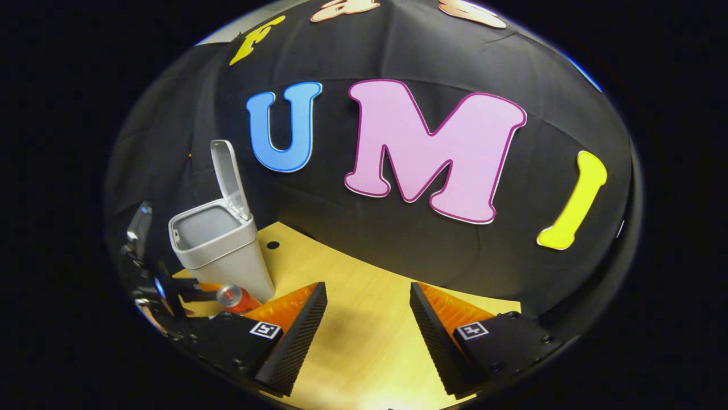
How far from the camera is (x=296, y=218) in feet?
2.465

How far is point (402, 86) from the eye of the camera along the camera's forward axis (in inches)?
11.13

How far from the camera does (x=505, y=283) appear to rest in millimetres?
451

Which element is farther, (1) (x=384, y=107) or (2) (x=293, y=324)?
(1) (x=384, y=107)

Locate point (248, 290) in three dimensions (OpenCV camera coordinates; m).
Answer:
(-0.337, 0.258, 0.390)

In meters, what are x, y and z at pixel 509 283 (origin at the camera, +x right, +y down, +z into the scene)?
(0.505, 0.296, 0.444)

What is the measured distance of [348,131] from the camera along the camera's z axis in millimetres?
396

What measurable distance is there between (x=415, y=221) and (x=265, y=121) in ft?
1.933

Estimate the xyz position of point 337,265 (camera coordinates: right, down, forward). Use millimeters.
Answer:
(-119, 253, 695)

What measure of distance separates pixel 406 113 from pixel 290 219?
694 mm

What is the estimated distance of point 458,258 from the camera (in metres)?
0.476

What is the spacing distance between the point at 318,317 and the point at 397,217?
1.311 feet

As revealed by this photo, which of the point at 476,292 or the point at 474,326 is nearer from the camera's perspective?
the point at 474,326

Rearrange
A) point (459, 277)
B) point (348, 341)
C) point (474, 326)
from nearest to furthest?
point (474, 326) → point (348, 341) → point (459, 277)

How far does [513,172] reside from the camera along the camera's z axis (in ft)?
0.899

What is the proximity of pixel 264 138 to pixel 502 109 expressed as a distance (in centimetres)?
67.5

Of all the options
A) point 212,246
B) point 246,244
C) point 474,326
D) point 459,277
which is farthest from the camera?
point 459,277

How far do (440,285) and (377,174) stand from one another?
516 mm

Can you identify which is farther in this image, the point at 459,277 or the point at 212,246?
the point at 459,277

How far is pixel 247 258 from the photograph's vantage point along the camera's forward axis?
0.357m

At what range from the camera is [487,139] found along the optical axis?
10.54 inches

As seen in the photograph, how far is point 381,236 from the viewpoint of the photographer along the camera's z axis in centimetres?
56.5

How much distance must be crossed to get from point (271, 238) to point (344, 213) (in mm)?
480
